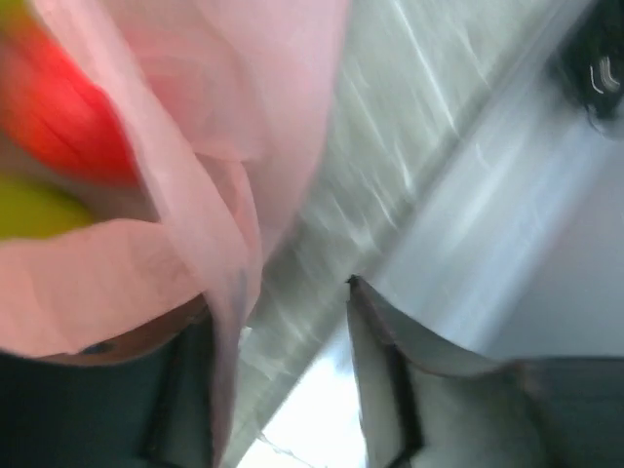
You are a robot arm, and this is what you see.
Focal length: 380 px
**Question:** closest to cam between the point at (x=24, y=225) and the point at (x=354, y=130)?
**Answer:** The point at (x=24, y=225), I think.

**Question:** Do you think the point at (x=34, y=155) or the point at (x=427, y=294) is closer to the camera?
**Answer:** The point at (x=34, y=155) is in front.

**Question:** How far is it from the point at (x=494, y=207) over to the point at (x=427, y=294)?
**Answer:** Close to 7.7 cm.

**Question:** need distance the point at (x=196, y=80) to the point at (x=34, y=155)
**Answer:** I get 7.8 cm.

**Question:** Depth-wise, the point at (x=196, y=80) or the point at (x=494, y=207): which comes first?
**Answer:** The point at (x=196, y=80) is closest.

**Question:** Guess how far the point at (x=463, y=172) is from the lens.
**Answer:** The depth is 25.0 cm.

